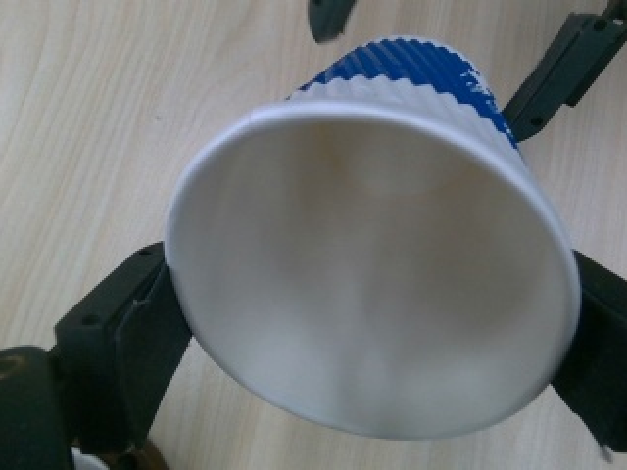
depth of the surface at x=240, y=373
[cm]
About 9.3 centimeters.
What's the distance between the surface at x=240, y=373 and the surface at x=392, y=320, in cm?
About 3.9 centimeters.
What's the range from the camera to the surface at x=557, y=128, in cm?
About 23.4 centimeters.
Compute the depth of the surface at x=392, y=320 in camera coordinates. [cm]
About 10.6 centimeters.
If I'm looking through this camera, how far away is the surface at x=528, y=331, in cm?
About 8.2 centimeters.
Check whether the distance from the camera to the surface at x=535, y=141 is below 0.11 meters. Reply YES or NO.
NO.
